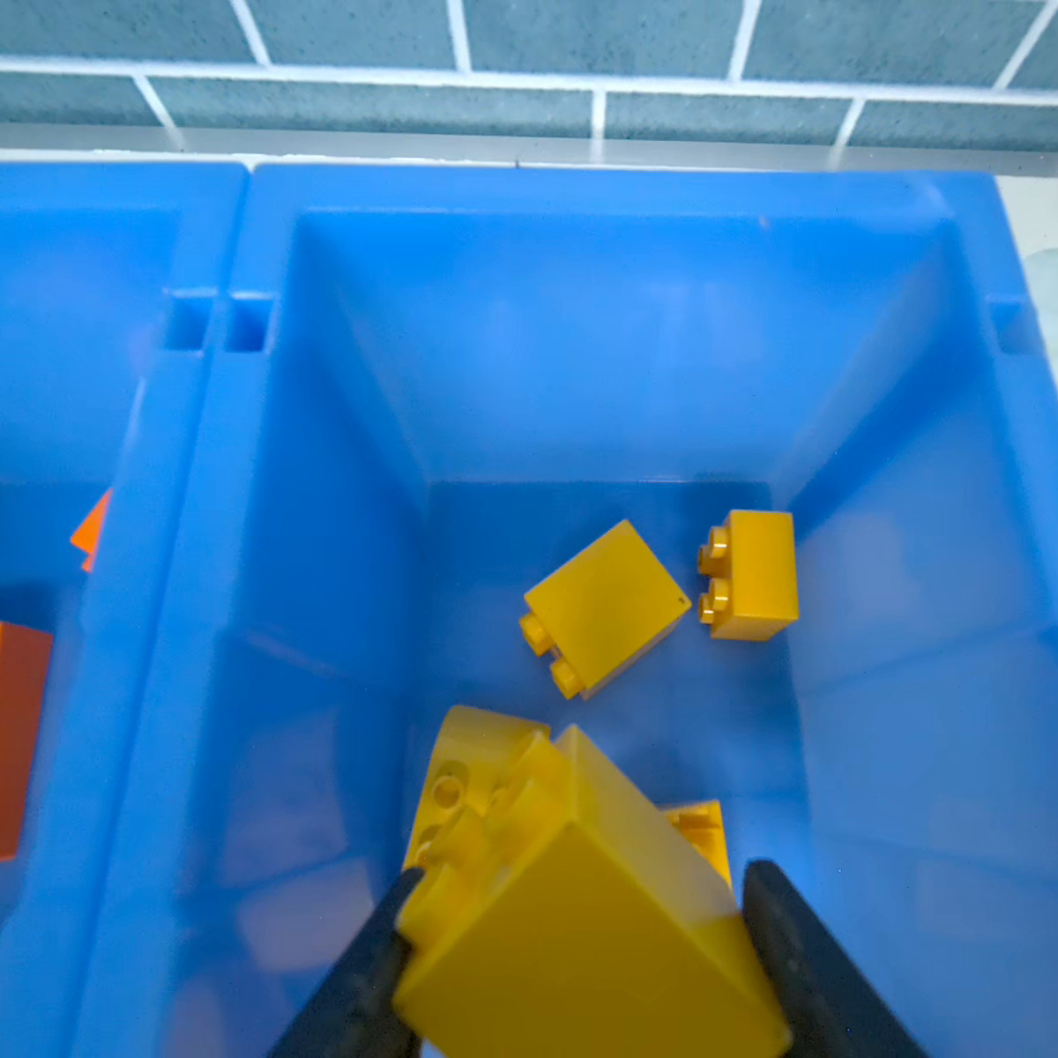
Operator: How wide does the hand have to open to take the yellow lego at x=609, y=604 in centimeters?
Robot: 4.2
Operator: depth from camera for the yellow lego at x=609, y=604
(Unit: centimeters)
Robot: 17.4
